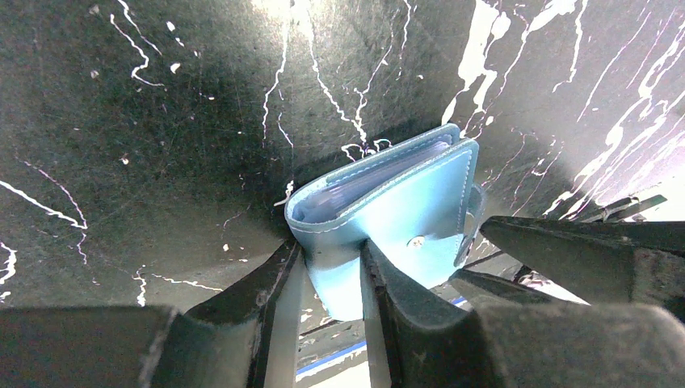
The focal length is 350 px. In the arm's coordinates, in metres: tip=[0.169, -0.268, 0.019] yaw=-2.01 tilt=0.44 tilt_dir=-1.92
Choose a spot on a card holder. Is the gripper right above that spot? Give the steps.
Card holder: pixel (398, 198)
Spot straight below the gripper: (330, 239)
Error right in the image ≈ 0.021 m
Error up in the image ≈ 0.029 m
Image right, in the arm's axes = (cos(yaw), sin(yaw)) = (cos(-2.01), sin(-2.01)) = (-0.425, -0.905)
Image up, in the arm's axes = (-sin(yaw), cos(yaw)) = (0.905, -0.425)
Move = error right * image right + error up * image up = 0.021 * (-0.425, -0.905) + 0.029 * (0.905, -0.425) = (0.017, -0.031) m
New position = tip + move = (0.169, -0.268) + (0.017, -0.031) = (0.186, -0.299) m
Length of the move = sqrt(0.017^2 + (-0.031)^2) = 0.035 m
Lined up (within 0.02 m)? 0.035 >= 0.02, so no
